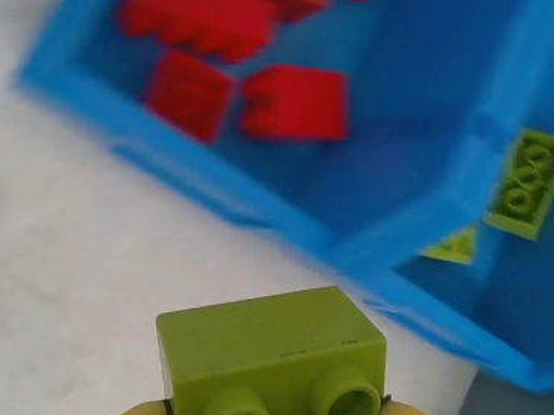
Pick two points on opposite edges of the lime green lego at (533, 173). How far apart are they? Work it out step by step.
Actual span: about 6.6 cm
Edge pixels: (510, 231), (549, 136)
Span in the image = sqrt((549 - 510)^2 + (231 - 136)^2) = 103 px
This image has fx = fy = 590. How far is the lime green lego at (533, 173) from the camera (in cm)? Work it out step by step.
Depth = focal length * actual span / span in the image = 590 * 6.6 / 103 = 37.8 cm
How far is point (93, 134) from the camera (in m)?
0.262
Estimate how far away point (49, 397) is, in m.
0.257
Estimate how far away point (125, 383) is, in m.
0.272
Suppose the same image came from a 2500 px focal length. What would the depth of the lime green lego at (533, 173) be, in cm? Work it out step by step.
Depth = focal length * actual span / span in the image = 2500 * 6.6 / 103 = 160.2 cm
